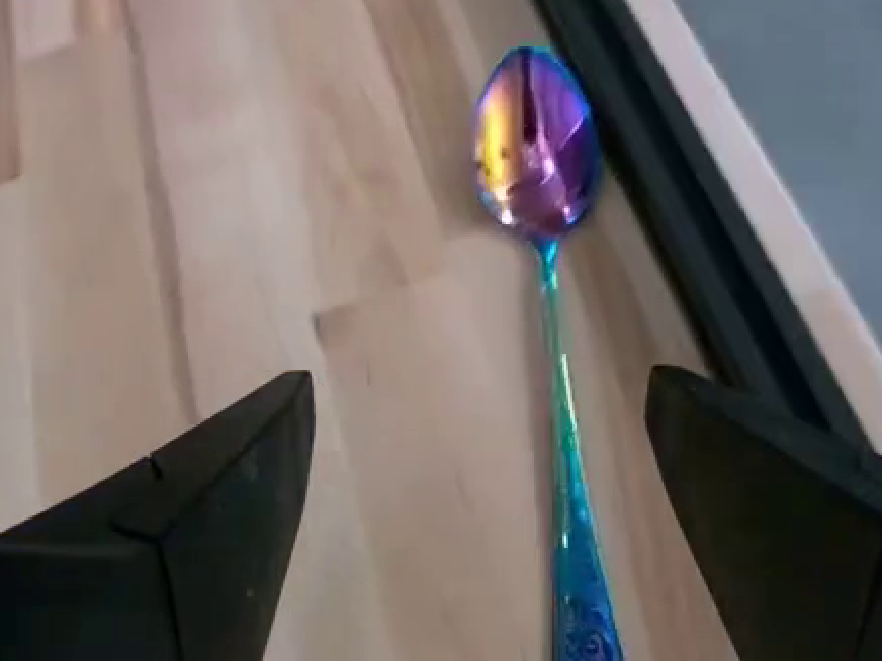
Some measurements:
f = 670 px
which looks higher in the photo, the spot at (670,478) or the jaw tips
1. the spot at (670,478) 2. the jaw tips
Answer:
2
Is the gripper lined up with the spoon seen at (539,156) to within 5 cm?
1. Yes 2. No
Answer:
1
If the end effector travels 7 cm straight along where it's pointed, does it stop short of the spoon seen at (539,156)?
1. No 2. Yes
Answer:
2
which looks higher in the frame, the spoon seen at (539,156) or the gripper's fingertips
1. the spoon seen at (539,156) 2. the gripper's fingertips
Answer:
1
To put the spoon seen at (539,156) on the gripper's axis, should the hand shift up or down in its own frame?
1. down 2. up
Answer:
2
